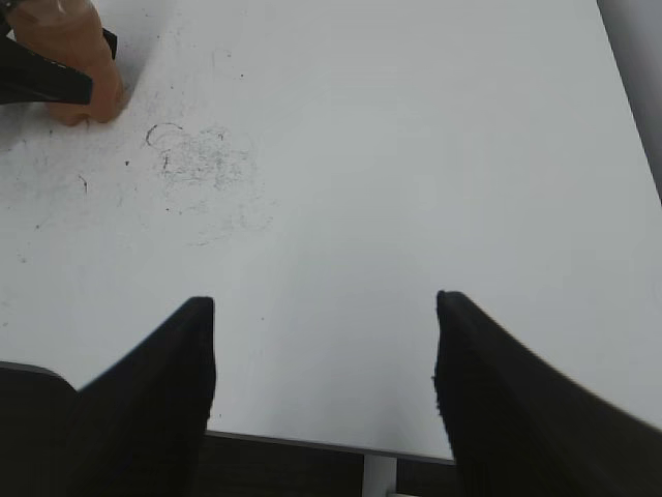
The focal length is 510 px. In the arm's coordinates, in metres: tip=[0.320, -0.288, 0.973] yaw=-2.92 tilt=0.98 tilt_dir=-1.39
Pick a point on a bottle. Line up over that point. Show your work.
Bottle: pixel (63, 30)
Where the gripper would land: (298, 460)
Offset right in the image ≈ -0.162 m
Offset up in the image ≈ 0.250 m
Image right, in the arm's axes = (cos(yaw), sin(yaw)) = (cos(-2.92), sin(-2.92)) = (-0.976, -0.220)
Image up, in the arm's axes = (-sin(yaw), cos(yaw)) = (0.220, -0.976)
Move = offset right * image right + offset up * image up = -0.162 * (-0.976, -0.220) + 0.250 * (0.220, -0.976) = (0.213, -0.208) m
Goal = tip + move = (0.320, -0.288) + (0.213, -0.208) = (0.533, -0.496) m
Distance to move = sqrt(0.213^2 + (-0.208)^2) = 0.298 m
Already lined up (within 0.02 m)? 0.298 >= 0.02, so no
